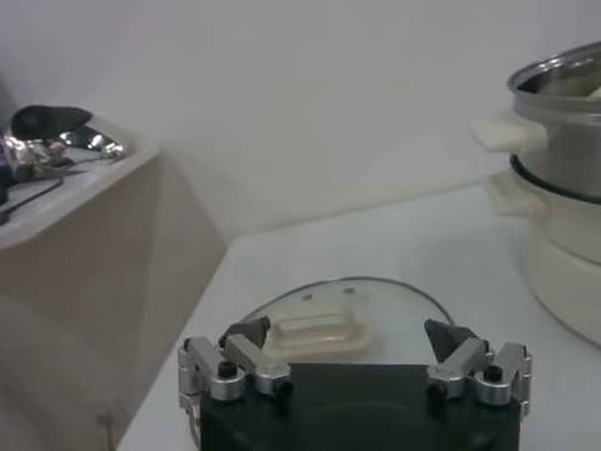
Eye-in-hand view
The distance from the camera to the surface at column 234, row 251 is 72.3 centimetres.
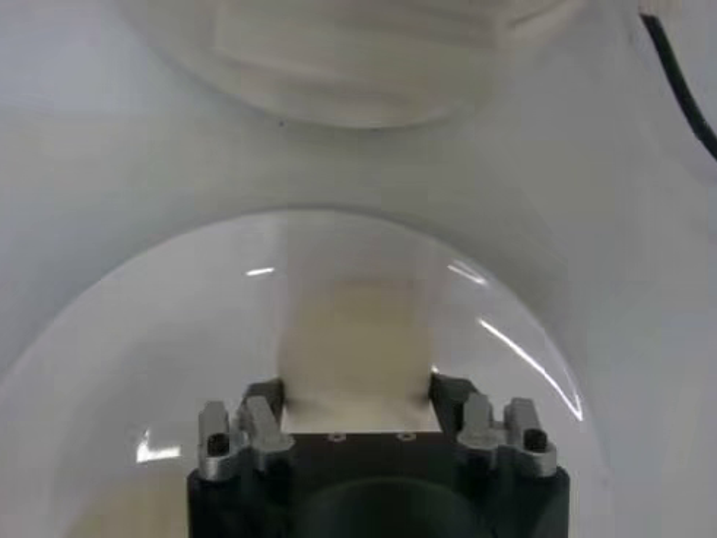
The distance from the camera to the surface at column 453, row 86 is 27.4 centimetres.
